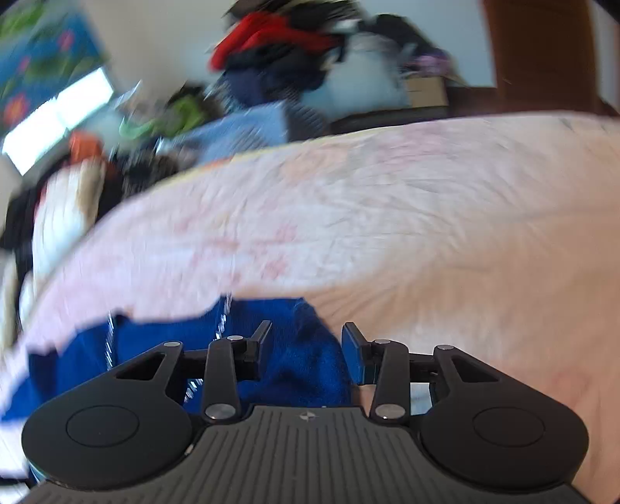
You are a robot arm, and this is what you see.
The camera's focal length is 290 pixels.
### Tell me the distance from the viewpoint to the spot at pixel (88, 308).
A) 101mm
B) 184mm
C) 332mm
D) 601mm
C)

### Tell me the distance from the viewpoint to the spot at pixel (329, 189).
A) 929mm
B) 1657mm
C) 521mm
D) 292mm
D)

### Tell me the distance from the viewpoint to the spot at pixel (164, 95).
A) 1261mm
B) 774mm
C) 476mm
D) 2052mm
D)

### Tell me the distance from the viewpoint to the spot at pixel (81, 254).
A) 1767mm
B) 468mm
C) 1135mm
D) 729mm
B)

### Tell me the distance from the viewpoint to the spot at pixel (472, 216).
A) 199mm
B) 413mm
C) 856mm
A)

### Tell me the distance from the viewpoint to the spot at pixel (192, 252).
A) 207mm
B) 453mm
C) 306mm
C)

